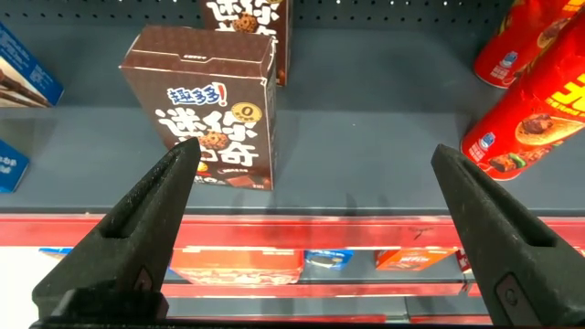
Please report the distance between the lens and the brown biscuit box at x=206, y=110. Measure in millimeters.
208
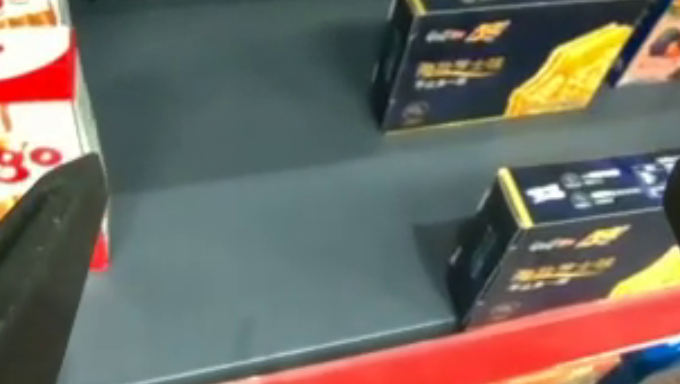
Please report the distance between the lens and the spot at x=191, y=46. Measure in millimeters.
563
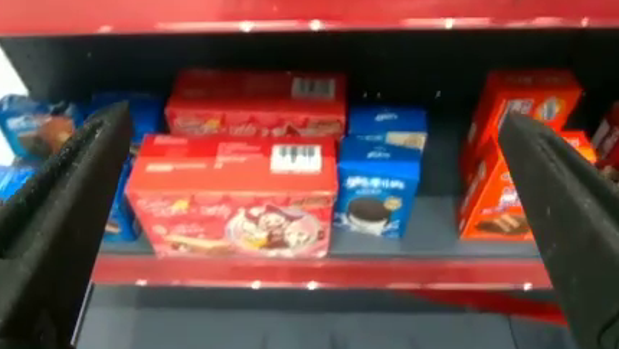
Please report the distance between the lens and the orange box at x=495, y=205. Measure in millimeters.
600
